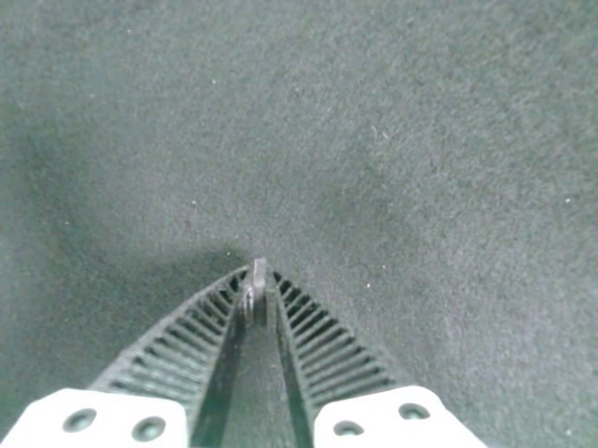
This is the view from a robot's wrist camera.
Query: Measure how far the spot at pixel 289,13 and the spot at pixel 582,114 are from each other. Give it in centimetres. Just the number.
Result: 10.4
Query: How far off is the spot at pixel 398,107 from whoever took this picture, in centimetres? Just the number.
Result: 14.5
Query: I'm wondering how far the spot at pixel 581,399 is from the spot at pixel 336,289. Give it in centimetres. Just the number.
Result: 8.3
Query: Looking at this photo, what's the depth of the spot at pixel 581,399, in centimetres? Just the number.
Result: 13.1
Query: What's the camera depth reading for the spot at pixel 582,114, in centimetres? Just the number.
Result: 13.5
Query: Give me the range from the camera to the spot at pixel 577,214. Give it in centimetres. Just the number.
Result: 13.4
